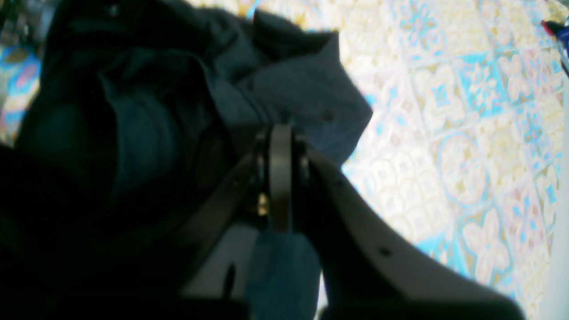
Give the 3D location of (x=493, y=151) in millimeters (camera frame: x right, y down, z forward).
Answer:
(253, -10, 297)

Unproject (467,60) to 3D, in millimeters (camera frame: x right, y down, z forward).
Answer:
(229, -125, 309)

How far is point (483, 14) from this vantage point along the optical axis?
1.129ft

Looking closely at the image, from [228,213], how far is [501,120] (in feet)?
1.272

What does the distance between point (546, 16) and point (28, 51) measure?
0.701 meters

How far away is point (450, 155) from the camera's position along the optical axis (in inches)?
10.53

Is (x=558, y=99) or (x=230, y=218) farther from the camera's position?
(x=558, y=99)

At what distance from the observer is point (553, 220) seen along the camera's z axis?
324 mm

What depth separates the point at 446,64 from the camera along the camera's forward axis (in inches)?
11.49

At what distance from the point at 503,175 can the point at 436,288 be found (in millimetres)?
344

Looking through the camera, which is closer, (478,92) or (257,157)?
(257,157)

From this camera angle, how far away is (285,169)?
95 millimetres

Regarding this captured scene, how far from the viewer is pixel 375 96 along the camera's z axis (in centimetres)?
24.2

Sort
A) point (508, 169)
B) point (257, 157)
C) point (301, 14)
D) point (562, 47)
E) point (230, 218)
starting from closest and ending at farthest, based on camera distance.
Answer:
1. point (230, 218)
2. point (257, 157)
3. point (301, 14)
4. point (508, 169)
5. point (562, 47)

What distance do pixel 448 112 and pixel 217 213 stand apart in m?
0.300

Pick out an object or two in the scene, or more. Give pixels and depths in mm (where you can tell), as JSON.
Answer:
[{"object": "table", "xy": [448, 132], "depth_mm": 273}, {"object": "t-shirt", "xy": [186, 108]}]

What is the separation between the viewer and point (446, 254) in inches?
9.52

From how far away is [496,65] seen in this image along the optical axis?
333mm
